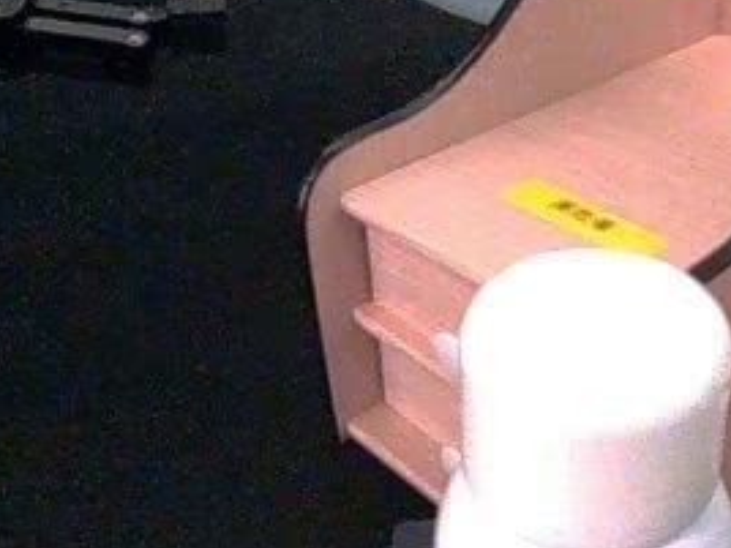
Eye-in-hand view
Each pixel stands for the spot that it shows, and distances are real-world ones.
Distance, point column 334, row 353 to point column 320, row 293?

Around 2.2 cm.

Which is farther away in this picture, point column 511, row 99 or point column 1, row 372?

Point column 1, row 372 is the more distant one.

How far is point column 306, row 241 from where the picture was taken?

Looks like 29.8 cm.

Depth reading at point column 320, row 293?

Roughly 30.6 cm from the viewpoint.

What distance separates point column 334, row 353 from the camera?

Estimated at 31.9 cm.

